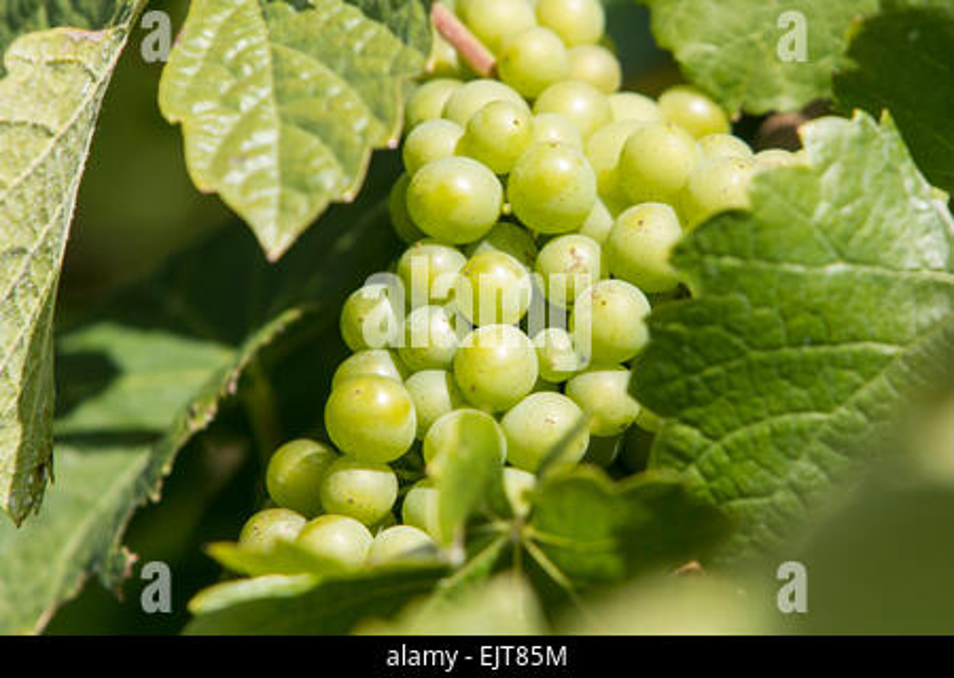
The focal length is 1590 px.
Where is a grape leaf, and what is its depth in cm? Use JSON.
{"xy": [308, 602], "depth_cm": 21.3}
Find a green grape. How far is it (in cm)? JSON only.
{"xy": [454, 200], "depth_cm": 24.3}
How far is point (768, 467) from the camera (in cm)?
22.6
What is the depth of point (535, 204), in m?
0.245
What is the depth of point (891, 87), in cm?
25.1
